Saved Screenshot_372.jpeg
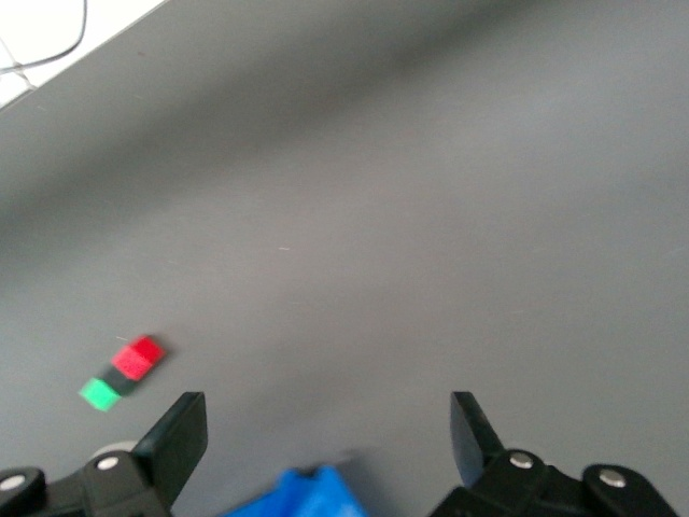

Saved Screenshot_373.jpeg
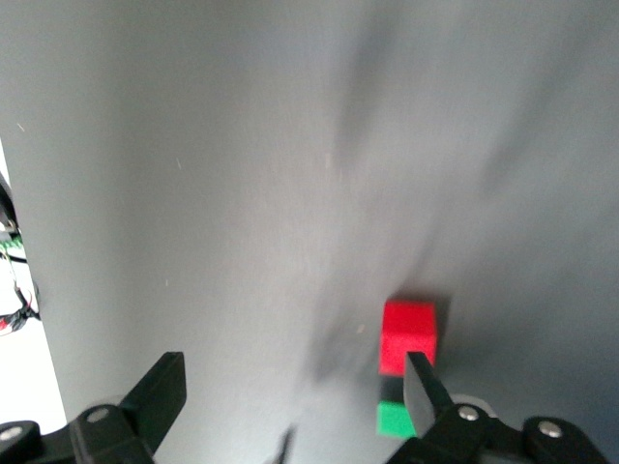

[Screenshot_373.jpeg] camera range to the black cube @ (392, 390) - 30.2 centimetres
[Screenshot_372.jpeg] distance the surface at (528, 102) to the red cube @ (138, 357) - 55.3 centimetres
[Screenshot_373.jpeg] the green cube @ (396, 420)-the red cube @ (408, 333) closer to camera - The red cube
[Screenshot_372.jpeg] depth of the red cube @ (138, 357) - 52.4 centimetres
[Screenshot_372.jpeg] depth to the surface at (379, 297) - 51.2 centimetres
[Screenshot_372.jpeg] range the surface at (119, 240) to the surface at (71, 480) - 48.2 centimetres
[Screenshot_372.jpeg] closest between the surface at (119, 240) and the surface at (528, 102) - The surface at (528, 102)
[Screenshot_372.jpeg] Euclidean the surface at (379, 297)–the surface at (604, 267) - 26.5 centimetres
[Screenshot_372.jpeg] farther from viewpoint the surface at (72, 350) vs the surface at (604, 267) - The surface at (72, 350)
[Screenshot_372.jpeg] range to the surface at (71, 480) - 10.6 centimetres
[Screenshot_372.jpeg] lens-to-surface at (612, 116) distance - 44.8 centimetres
